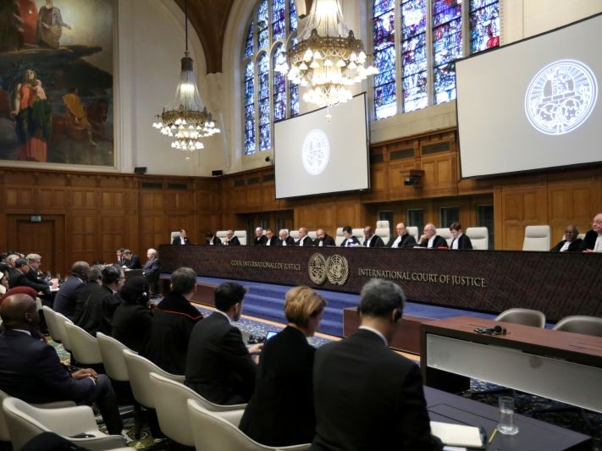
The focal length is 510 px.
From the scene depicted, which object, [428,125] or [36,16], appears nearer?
[428,125]

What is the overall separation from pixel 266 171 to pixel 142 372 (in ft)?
40.5

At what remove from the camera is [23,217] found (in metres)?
14.0

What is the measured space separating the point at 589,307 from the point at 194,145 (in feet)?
29.7

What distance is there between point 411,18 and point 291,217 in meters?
6.34

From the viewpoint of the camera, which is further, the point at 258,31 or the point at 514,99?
the point at 258,31

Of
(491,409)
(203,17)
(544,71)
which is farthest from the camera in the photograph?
(203,17)

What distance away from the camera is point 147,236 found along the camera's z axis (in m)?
15.8

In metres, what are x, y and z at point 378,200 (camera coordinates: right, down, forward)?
(1.72, -0.57, 11.35)

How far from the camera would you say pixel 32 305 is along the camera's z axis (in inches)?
110

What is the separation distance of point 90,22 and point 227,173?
5930mm

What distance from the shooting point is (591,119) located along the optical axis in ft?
24.3

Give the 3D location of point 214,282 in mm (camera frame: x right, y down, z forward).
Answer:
(-1732, 1138, 10209)

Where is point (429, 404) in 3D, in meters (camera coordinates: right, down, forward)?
(0.60, 0.83, 2.35)

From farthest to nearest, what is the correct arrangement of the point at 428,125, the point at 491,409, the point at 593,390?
the point at 428,125 → the point at 593,390 → the point at 491,409

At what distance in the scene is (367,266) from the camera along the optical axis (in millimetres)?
7348

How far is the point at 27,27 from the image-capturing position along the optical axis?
1403 cm

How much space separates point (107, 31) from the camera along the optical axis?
1525 centimetres

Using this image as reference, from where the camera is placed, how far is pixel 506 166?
342 inches

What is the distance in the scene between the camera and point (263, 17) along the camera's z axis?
15485 mm

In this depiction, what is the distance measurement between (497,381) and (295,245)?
567cm

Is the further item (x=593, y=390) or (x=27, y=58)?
(x=27, y=58)

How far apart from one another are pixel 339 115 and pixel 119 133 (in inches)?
292
